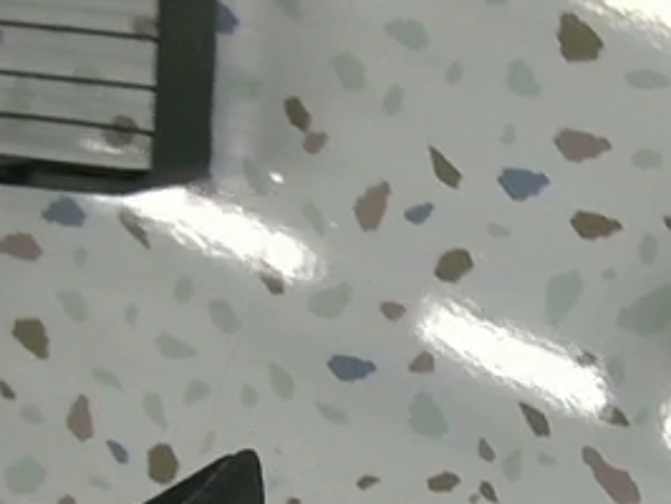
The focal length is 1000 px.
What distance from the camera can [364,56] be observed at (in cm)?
39.3

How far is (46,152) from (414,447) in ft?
0.63

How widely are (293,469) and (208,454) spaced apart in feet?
0.13

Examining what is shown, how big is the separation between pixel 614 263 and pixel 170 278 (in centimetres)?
18.2

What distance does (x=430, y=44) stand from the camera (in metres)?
0.39

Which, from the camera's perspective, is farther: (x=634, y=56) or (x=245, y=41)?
(x=245, y=41)

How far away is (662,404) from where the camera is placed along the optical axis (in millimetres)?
375

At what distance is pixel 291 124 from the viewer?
0.41m

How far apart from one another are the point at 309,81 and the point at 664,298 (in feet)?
0.53

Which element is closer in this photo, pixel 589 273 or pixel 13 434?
pixel 589 273

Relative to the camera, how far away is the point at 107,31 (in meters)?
0.42

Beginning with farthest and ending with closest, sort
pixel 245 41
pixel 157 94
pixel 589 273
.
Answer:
pixel 245 41, pixel 589 273, pixel 157 94

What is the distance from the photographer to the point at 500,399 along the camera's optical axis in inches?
15.50

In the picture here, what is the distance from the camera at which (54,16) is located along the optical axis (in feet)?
1.41

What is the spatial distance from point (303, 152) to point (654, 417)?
174mm

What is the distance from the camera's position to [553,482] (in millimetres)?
392

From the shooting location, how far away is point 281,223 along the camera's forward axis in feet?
1.35

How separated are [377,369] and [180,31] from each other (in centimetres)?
14.8

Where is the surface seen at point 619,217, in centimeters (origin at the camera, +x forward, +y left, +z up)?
(37.1, -10.8, 1.3)

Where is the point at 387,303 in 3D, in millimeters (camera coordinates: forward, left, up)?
(403, -21, -21)

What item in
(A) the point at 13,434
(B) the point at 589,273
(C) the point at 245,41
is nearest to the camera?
(B) the point at 589,273

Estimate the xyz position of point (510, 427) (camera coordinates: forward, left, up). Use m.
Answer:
(0.394, -0.071, -0.071)
